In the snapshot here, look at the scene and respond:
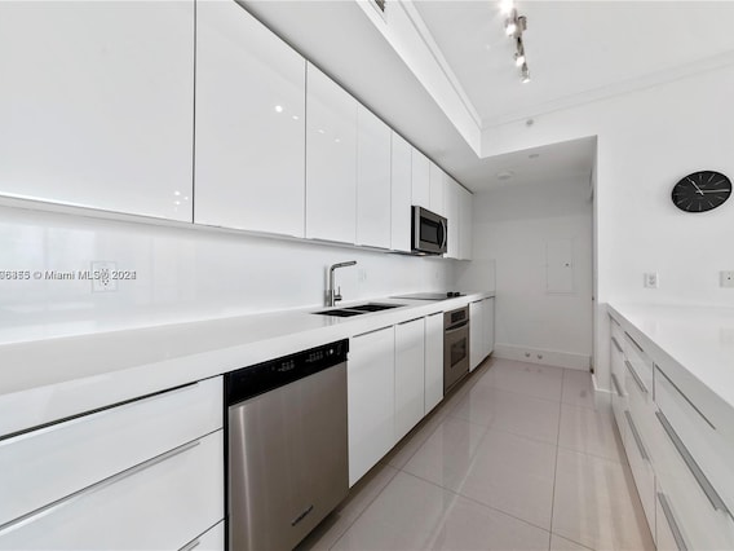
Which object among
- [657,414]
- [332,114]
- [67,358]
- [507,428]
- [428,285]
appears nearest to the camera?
[67,358]

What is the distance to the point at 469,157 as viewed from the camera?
2.89 meters

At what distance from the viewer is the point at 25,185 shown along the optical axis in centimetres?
83

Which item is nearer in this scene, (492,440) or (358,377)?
(358,377)

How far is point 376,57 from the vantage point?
158 centimetres

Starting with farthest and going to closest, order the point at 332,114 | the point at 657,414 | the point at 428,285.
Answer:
1. the point at 428,285
2. the point at 332,114
3. the point at 657,414

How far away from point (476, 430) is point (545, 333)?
215cm

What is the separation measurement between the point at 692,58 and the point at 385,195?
243 centimetres

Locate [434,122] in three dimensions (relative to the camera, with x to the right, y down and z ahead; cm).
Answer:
(53, -117, 223)

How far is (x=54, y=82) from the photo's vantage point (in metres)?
0.86

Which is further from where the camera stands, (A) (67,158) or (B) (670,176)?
(B) (670,176)

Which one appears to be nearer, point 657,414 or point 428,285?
point 657,414

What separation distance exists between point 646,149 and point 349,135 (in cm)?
239

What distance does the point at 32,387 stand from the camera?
2.00ft

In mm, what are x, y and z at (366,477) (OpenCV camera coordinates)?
(8, 1138, 1666)

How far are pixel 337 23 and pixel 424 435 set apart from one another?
2462mm

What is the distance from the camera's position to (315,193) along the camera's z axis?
1.64 meters

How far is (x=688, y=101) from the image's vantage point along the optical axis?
2096mm

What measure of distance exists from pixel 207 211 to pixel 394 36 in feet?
4.30

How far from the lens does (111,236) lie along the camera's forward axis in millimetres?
1162

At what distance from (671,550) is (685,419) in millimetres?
495

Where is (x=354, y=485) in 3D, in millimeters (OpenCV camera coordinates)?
(-54, 1130, 1596)

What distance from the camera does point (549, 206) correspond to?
361cm
